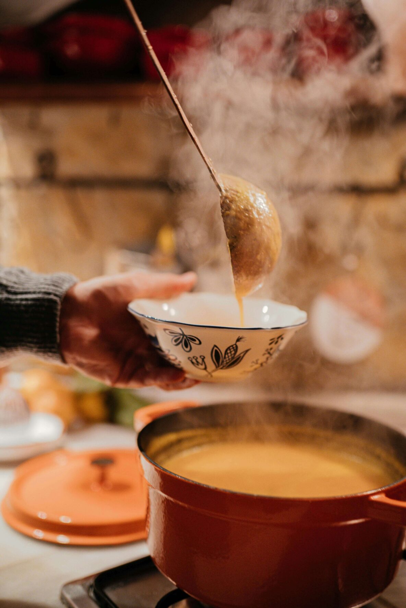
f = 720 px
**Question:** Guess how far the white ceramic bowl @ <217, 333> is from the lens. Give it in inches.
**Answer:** ~22.8 inches

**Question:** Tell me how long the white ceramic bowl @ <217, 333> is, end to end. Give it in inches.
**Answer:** ~5.4 inches

